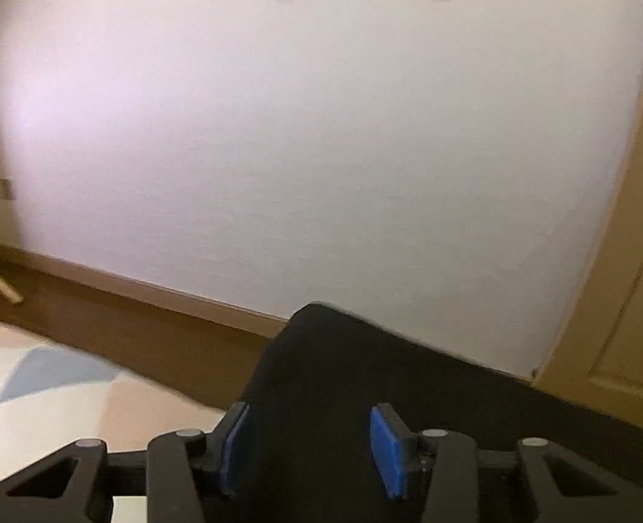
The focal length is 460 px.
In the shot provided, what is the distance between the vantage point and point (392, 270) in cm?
113.7

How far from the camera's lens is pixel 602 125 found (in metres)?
0.852

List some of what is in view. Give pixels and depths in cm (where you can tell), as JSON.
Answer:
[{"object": "plain black garment", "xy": [322, 377]}, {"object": "pale wall", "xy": [297, 144], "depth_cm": 104.9}]

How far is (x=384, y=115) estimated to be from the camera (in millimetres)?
976

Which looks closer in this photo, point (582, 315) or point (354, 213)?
point (582, 315)

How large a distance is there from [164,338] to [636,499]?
4.456 ft

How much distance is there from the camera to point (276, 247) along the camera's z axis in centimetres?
118.5

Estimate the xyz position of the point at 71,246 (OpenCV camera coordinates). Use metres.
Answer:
(-0.815, -0.066, 1.347)

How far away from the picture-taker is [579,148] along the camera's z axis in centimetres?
89.0

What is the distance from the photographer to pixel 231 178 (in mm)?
1121

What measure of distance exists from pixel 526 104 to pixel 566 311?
0.480 m

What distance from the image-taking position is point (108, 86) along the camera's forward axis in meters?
1.064

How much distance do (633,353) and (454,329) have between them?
1.571ft

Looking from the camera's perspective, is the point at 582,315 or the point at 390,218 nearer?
the point at 582,315

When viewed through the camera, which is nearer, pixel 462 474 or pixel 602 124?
pixel 462 474

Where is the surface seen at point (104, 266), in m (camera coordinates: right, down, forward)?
(-0.692, 0.004, 1.351)

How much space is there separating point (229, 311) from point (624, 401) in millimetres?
1125

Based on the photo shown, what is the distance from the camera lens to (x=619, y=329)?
885 mm
